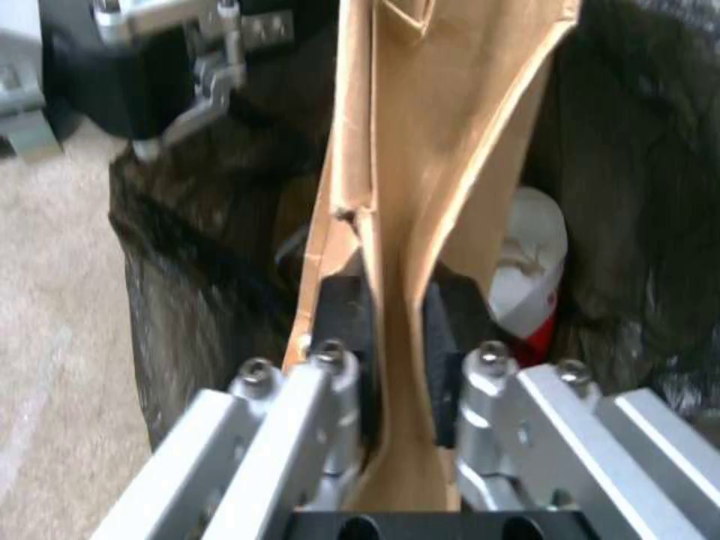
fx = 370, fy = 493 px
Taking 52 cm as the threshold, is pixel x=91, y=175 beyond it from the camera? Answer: Yes
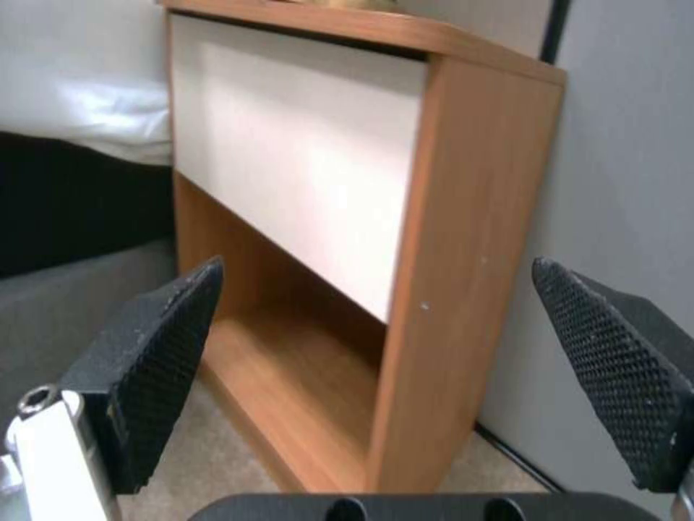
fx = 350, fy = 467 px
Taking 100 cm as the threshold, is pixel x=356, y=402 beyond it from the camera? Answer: No
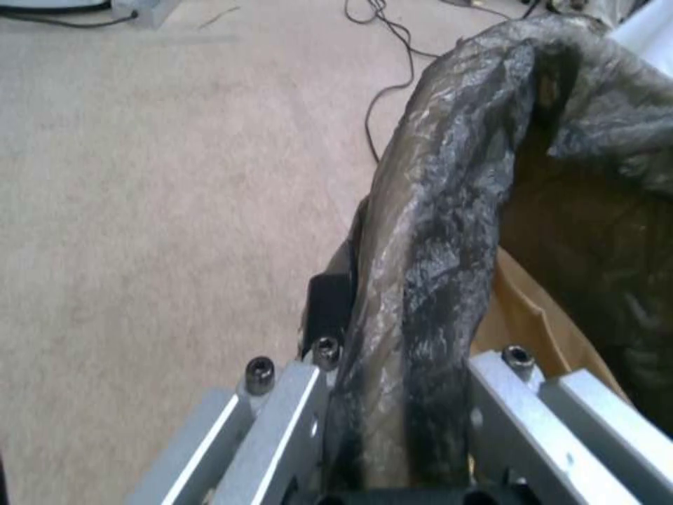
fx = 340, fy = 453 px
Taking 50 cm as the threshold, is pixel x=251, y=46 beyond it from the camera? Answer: Yes
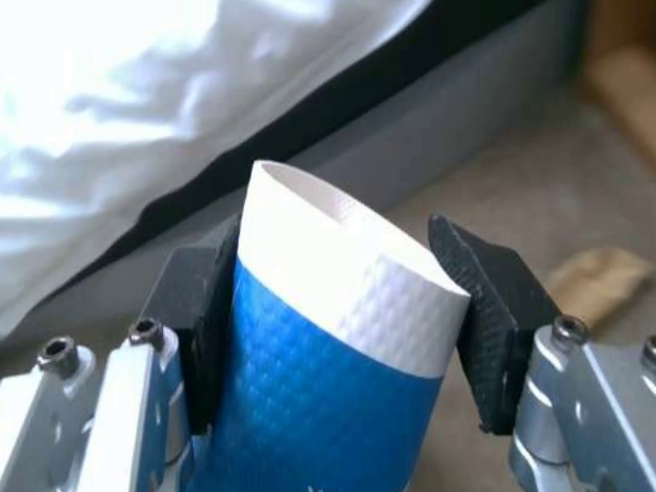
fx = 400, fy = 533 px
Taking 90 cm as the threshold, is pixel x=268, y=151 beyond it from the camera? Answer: No
